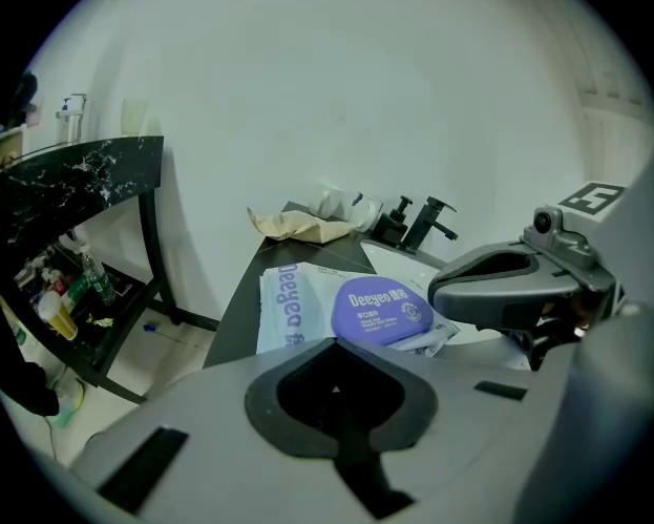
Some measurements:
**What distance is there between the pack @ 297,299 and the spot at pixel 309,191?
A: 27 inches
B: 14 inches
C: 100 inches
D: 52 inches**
B

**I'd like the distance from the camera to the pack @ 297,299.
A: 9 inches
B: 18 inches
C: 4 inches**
C

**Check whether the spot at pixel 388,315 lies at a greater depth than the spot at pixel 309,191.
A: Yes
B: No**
B

